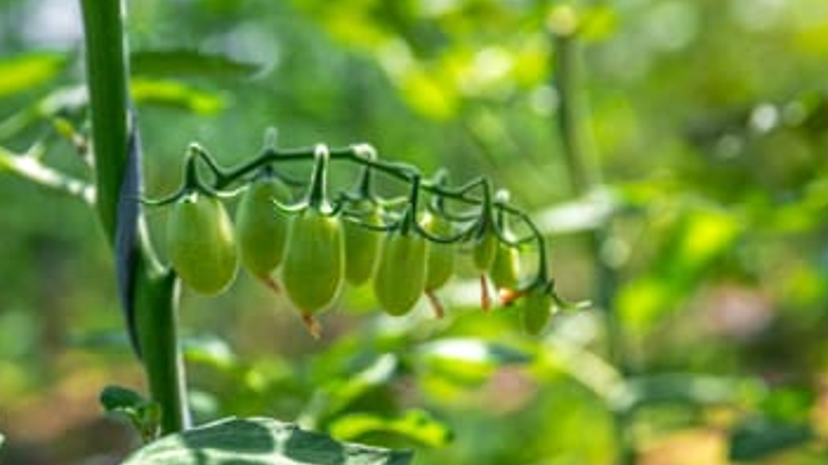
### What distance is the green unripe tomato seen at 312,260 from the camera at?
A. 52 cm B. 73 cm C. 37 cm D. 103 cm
A

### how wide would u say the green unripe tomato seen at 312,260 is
2 cm

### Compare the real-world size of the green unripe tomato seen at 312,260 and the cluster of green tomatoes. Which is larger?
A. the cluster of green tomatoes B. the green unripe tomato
A

